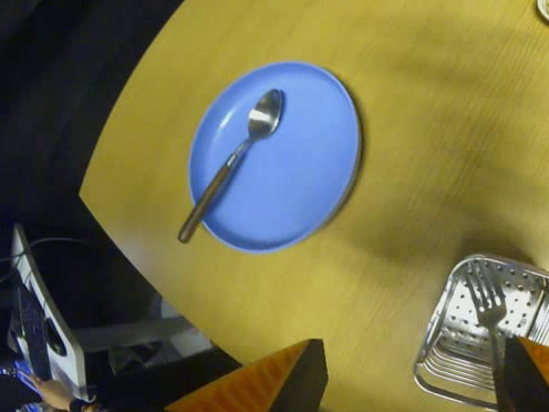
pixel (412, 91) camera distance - 29.9 cm
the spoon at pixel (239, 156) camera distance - 38.5 cm
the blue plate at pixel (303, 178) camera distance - 34.3 cm
